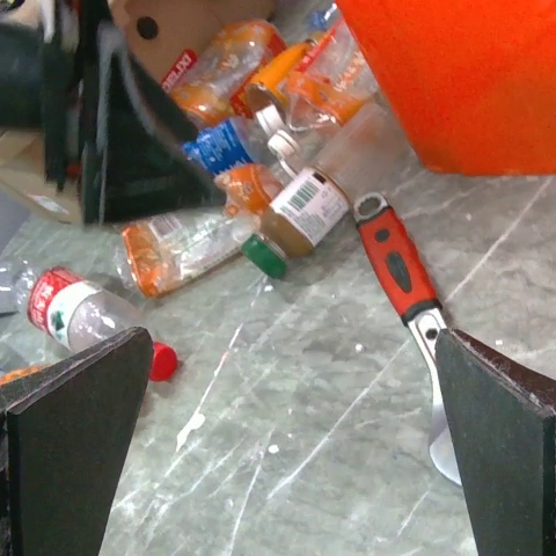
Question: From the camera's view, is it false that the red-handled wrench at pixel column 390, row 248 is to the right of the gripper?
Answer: No.

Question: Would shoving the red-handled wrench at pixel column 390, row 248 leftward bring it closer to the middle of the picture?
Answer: Yes.

